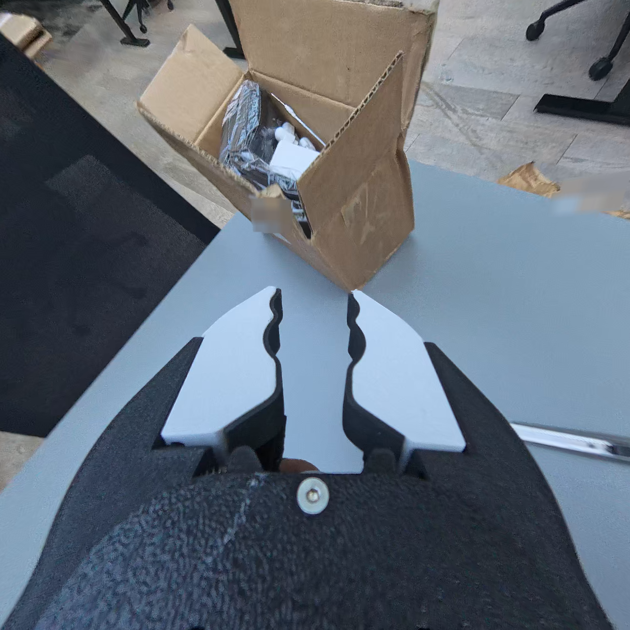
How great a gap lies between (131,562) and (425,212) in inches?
14.00

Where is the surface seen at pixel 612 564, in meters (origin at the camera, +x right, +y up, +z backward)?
(0.207, -0.173, -0.184)

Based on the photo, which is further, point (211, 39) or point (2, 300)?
point (211, 39)

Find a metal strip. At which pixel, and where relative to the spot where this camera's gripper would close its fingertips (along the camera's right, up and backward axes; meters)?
[572,441], offset (0.204, -0.111, -0.066)

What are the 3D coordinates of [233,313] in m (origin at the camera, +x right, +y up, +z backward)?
(-0.032, 0.000, -0.104)

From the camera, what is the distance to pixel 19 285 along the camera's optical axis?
33.7 cm

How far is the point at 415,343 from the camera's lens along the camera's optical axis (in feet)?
0.301

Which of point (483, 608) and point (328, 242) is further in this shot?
point (328, 242)

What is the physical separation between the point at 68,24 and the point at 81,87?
2.252 metres

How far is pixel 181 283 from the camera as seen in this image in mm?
396

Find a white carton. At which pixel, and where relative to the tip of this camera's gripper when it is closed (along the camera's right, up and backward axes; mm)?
(289, 158), offset (-23, 135, -104)

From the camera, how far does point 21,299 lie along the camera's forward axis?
344 mm

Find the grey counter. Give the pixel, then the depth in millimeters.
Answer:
(494,289), 264 millimeters

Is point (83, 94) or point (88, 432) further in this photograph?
point (83, 94)

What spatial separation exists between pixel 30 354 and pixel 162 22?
4.227m

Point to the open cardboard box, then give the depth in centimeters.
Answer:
[358, 211], 20.4 centimeters

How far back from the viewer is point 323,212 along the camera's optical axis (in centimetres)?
17.7

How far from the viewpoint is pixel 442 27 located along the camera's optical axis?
4.968 ft

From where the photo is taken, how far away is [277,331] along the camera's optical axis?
102 millimetres

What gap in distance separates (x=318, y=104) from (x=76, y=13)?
6670 millimetres

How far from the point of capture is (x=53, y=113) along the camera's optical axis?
289mm
